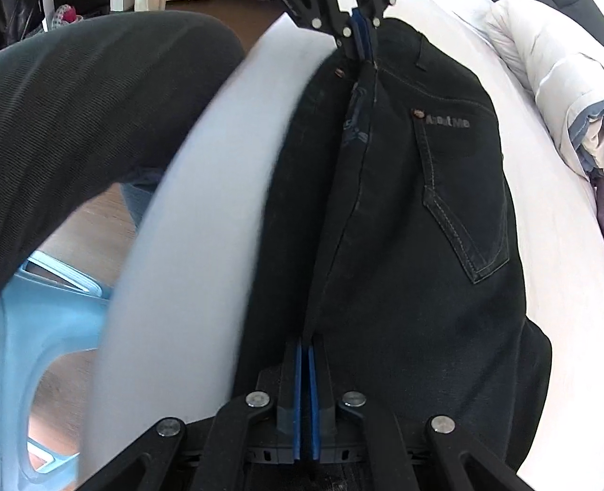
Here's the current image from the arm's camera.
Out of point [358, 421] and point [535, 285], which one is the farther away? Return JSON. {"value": "point [535, 285]"}
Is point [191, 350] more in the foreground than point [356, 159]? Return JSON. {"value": true}
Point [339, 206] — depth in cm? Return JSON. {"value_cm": 13.1}
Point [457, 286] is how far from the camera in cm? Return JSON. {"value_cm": 14.2}
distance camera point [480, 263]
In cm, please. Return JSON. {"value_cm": 15.2}
